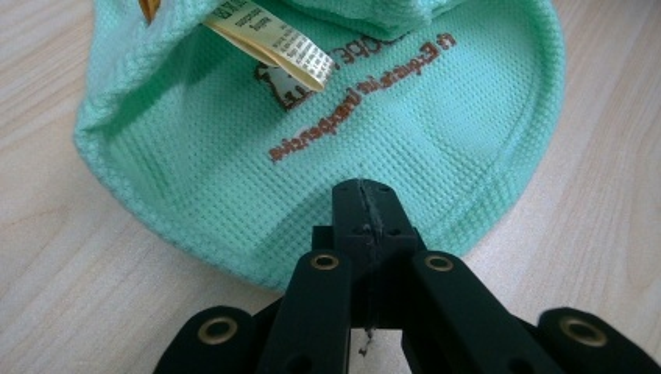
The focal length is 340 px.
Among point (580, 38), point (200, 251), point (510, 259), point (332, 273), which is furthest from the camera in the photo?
point (580, 38)

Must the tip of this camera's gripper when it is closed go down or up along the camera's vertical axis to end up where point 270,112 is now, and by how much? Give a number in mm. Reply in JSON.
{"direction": "up", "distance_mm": 31}

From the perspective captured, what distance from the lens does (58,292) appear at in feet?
0.314

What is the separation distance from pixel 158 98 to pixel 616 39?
0.203 m

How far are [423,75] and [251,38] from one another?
0.073 m

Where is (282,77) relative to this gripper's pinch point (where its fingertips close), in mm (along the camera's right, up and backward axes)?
(-26, 46, -6)

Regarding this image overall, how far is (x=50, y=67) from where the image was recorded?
11.7 cm

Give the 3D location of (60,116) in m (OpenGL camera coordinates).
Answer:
(-0.091, 0.024, -0.112)

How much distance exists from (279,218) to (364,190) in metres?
0.024

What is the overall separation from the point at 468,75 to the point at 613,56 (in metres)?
0.079

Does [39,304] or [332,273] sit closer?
[332,273]

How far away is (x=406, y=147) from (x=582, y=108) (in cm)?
8.6

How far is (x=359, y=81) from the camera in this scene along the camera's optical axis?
13.1 centimetres

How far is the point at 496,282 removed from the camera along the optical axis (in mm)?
115

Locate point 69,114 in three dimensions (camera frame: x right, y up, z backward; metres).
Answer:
(-0.088, 0.024, -0.113)

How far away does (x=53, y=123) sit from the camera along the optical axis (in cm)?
11.1

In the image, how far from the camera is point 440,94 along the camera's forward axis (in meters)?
0.135

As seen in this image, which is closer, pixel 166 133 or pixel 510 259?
pixel 166 133

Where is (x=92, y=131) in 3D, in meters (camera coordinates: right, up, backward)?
(-0.057, 0.013, -0.081)

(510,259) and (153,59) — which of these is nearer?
(153,59)

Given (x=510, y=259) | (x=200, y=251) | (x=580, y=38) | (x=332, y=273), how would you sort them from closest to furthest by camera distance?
(x=332, y=273), (x=200, y=251), (x=510, y=259), (x=580, y=38)

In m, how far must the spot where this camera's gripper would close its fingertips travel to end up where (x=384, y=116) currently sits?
0.038

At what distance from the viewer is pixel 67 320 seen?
0.094 metres

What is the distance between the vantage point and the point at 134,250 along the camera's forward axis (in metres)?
0.102

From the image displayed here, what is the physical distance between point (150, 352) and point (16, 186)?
0.066 m

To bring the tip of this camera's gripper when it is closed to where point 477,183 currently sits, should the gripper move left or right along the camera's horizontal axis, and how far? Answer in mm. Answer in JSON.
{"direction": "right", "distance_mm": 44}

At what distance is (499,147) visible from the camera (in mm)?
130
